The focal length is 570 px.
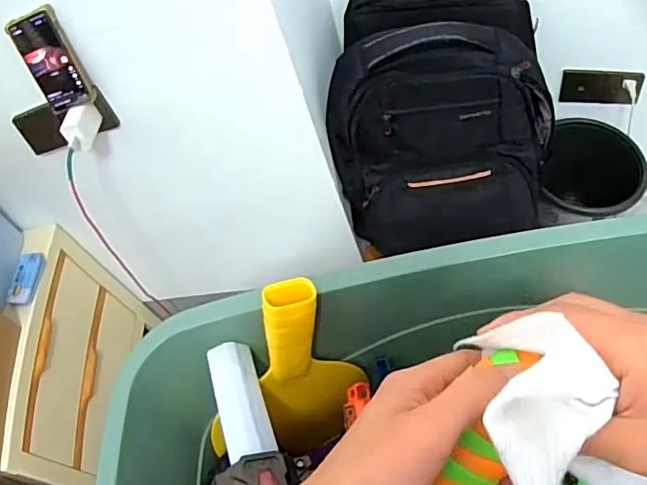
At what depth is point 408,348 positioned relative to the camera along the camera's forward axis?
0.417m

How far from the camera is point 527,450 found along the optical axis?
0.199m

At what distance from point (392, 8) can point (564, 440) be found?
0.748 m

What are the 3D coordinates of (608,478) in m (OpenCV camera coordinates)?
(0.137, 0.113, 0.232)

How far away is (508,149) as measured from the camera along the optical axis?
0.815 metres

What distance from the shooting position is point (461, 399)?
221 millimetres

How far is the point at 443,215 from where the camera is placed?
0.883 meters

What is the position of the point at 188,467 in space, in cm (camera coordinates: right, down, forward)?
(-11.2, 16.7, 41.1)

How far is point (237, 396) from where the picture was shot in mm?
362

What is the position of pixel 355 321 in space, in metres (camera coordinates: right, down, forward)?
(0.023, 0.058, 0.409)

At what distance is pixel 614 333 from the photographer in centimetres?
22.4

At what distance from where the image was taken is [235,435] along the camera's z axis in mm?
345

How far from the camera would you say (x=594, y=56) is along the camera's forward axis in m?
0.878
